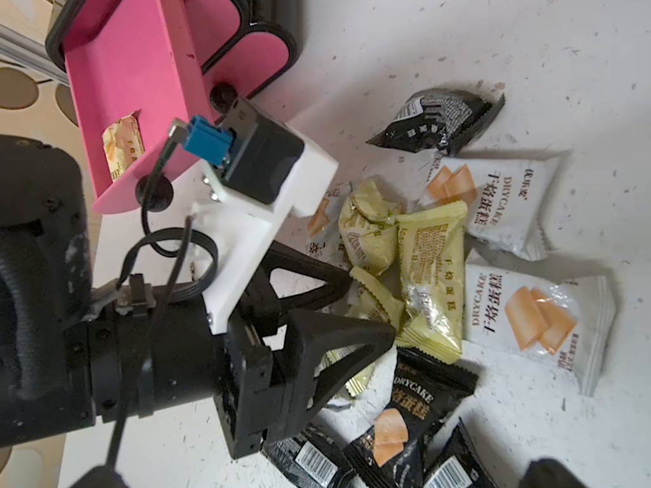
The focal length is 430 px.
Compute the depth of point x=587, y=81 in camera coordinates. Use cm. Leave out the unit.

24.4

Depth of point x=395, y=353 from the viewer (cm)? Leave out the unit.

29.0

Please compare point x=325, y=42 and point x=484, y=152 and say which is nearer to the camera.

point x=484, y=152

Point x=389, y=370 or point x=566, y=469, farther from camera?

point x=389, y=370

does point x=515, y=157 exceed 10cm in distance from the camera

Yep

Between point x=484, y=152 and point x=325, y=42, how far is it (cm)? Leave out the unit.

21.0

